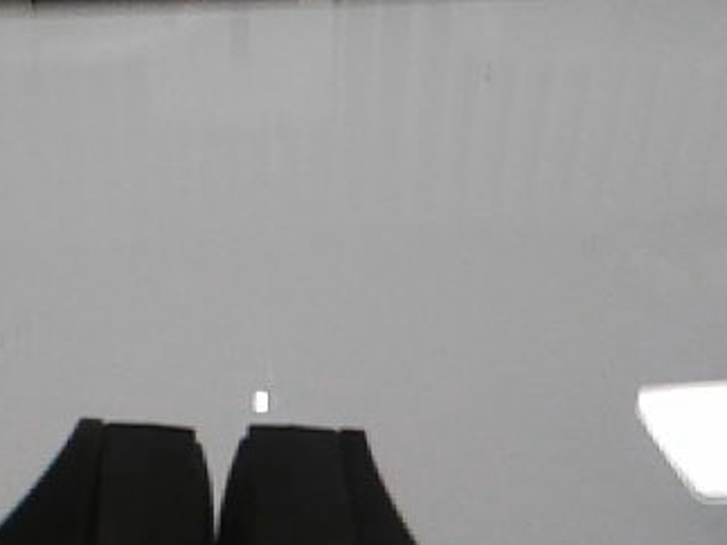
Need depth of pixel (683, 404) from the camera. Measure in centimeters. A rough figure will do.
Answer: Looks like 44 centimeters.
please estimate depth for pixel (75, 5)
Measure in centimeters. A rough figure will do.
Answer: That's 110 centimeters.
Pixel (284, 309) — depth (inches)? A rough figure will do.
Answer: Its depth is about 19 inches.
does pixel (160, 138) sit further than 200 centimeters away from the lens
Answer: No
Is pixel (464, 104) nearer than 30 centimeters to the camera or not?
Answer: No
